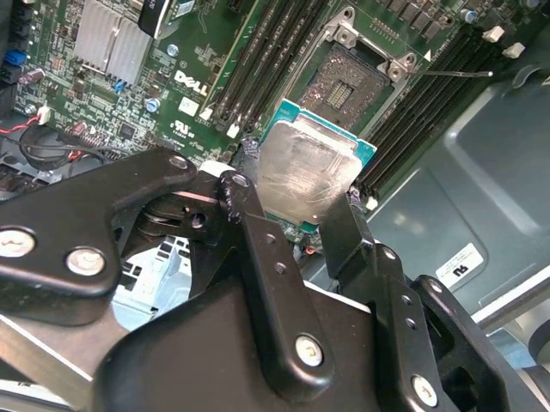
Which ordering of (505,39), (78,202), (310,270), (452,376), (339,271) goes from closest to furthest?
1. (78,202)
2. (452,376)
3. (339,271)
4. (505,39)
5. (310,270)

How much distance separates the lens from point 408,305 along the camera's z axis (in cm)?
9.2

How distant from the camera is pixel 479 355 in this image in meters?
0.089

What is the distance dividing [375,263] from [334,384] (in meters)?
0.052

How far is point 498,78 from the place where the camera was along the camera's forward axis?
0.249 m

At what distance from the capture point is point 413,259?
9.72 inches

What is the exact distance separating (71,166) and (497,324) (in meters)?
0.322

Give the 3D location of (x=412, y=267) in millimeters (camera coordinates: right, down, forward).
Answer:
(100, 45, 245)

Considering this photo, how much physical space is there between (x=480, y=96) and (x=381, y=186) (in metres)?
0.102

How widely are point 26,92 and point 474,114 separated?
34.7cm

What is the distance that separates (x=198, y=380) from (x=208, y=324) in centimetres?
1.1

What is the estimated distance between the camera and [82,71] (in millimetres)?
251

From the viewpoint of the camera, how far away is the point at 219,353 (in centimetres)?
6.0

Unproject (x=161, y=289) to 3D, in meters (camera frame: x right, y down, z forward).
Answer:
(-0.089, 0.067, 0.269)

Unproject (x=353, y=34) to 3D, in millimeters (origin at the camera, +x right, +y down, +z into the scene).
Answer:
(54, -115, 229)

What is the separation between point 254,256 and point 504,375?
70mm

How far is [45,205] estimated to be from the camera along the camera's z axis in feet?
0.216

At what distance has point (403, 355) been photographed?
0.236ft

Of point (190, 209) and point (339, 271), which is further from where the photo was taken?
point (339, 271)

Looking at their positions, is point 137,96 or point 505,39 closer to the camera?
point 505,39

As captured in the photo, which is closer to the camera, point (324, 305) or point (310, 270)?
point (324, 305)

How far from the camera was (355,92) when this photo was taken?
0.836 feet

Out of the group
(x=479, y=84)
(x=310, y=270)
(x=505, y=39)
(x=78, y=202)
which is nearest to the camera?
(x=78, y=202)
